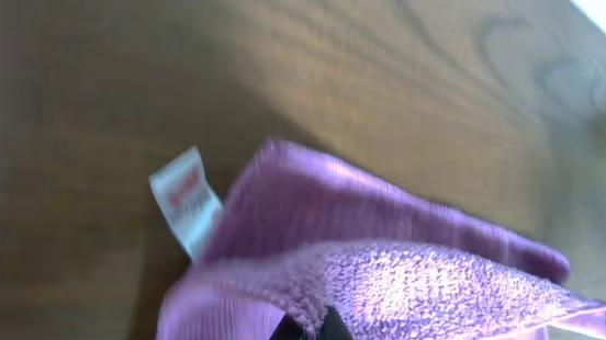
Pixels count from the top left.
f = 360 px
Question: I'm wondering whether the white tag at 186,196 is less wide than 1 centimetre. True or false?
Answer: false

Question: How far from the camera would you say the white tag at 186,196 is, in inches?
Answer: The white tag at 186,196 sits about 5.3 inches away.

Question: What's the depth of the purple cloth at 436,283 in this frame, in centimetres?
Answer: 18.8 centimetres or so.

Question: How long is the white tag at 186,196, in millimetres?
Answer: I'd put the white tag at 186,196 at 30 millimetres.

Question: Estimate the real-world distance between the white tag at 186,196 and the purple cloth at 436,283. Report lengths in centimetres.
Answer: 13.4 centimetres

